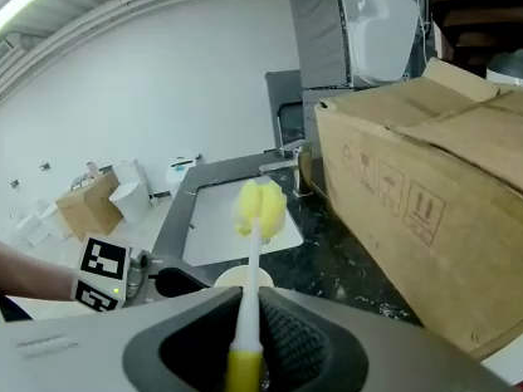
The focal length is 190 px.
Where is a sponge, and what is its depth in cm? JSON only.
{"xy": [258, 200], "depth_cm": 18.3}
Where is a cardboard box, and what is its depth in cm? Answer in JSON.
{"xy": [88, 211], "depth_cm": 185.0}
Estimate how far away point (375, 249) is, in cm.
31.5
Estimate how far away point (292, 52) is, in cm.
209.9
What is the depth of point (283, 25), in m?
1.945
